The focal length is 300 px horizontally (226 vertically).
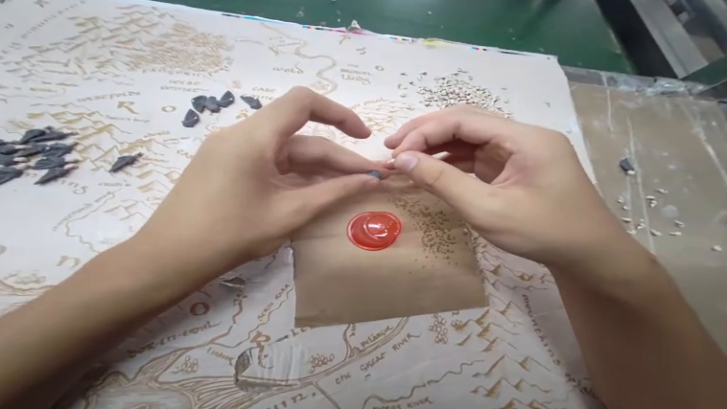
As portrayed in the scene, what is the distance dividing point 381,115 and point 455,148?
10.0 cm

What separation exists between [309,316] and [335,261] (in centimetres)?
4.9

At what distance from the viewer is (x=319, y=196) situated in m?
0.17

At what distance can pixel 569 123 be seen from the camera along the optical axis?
314 millimetres

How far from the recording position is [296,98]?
0.455ft

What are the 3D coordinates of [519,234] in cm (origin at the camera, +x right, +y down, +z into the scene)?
(7.7, 2.0, 15.4)

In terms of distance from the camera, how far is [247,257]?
0.15 m

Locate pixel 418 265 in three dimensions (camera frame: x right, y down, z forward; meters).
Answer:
(0.040, 0.059, 0.228)

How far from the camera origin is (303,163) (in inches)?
6.90

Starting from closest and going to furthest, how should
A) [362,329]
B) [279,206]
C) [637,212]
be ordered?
[279,206]
[362,329]
[637,212]

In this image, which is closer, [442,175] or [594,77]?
[442,175]

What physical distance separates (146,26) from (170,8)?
0.123 ft

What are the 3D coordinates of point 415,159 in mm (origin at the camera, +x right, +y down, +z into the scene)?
(30, -35, 174)

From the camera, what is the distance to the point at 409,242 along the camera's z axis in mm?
233

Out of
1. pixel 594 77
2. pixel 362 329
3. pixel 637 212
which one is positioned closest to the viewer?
pixel 362 329

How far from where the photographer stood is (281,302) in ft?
0.68

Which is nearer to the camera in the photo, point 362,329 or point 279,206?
point 279,206

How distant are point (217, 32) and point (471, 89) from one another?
260 mm

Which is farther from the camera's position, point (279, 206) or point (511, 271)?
point (511, 271)

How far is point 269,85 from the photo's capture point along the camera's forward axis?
0.856ft

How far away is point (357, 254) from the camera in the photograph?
22.1 cm

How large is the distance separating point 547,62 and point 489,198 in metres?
0.32

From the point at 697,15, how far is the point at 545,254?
0.64 metres
